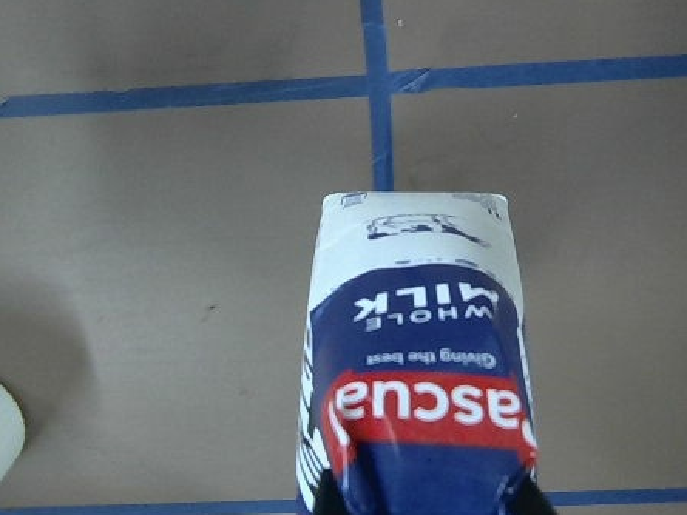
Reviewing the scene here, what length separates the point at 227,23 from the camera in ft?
1.057

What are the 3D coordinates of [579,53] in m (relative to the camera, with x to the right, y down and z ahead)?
(0.105, -0.091, 0.315)

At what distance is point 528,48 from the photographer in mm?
317

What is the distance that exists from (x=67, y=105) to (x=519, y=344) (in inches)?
9.94

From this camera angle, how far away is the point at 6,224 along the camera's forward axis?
1.200ft

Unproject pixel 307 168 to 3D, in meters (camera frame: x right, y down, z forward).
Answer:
(-0.017, -0.042, 0.344)

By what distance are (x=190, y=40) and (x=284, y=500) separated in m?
0.258

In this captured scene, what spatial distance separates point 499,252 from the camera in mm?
218

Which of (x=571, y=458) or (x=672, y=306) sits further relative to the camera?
(x=571, y=458)

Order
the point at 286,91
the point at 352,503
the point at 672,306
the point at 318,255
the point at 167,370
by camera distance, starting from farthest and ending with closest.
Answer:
the point at 167,370
the point at 672,306
the point at 286,91
the point at 318,255
the point at 352,503

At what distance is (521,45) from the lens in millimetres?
316

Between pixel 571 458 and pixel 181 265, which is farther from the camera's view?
pixel 571 458

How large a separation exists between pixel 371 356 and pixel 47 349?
0.272 metres

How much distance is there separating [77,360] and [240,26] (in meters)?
0.199

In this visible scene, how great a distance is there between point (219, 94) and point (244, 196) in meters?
0.050

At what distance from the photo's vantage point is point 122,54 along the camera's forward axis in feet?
1.084

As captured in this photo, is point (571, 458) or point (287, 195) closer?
point (287, 195)

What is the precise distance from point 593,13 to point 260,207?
177 millimetres

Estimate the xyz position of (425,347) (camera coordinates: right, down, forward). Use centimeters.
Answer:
(2.0, 2.2, 17.6)

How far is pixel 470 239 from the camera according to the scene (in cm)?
21.6

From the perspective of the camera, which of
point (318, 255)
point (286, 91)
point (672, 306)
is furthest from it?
point (672, 306)

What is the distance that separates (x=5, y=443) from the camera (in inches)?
15.22

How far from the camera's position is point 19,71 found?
13.26 inches
